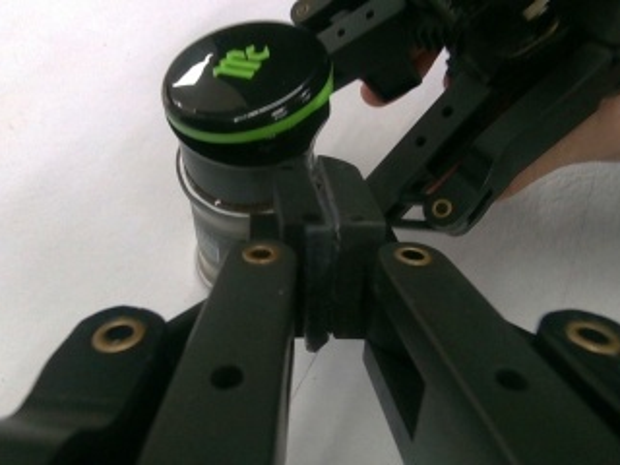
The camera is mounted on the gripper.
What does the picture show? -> A black gripper reaches in from the bottom toward a container with a black lid marked in green, while another black gripper and part of a hand are at the upper right.
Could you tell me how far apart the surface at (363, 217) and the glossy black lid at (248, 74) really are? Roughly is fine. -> I get 4 centimeters.
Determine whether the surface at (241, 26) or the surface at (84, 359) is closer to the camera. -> The surface at (84, 359), by the look of it.
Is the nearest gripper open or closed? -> Closed, or nearly so
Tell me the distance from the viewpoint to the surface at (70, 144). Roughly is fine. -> It's 21 centimeters away.
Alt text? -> Two black grippers beside a container with a glossy black and green lid on a white surface.
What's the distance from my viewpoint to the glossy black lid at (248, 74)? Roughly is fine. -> 9 centimeters or so.
